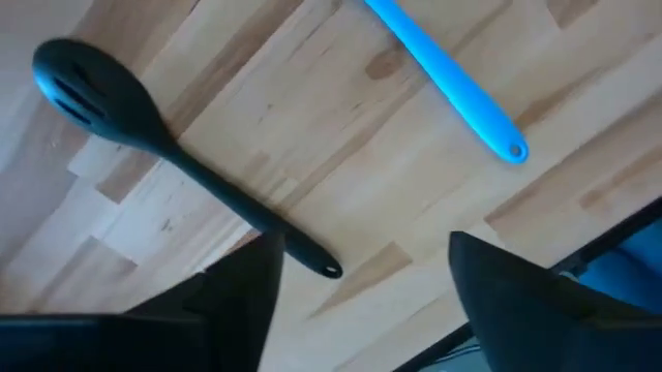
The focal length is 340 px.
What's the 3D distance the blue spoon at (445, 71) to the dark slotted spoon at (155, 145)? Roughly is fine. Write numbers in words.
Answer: Twenty centimetres.
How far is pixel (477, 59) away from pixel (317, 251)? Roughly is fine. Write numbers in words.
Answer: Nineteen centimetres.
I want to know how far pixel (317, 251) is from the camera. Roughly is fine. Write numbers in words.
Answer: Twenty-eight centimetres.
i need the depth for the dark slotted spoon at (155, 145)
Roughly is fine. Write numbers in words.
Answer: Twenty-three centimetres.
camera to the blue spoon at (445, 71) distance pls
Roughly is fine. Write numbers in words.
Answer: Twenty-two centimetres.
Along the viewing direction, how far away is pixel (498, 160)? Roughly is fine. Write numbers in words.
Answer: Twenty-six centimetres.
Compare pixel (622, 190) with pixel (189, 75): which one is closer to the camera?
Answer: Pixel (189, 75).
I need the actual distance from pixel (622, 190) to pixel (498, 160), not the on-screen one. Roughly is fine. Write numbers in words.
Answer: Twelve centimetres.
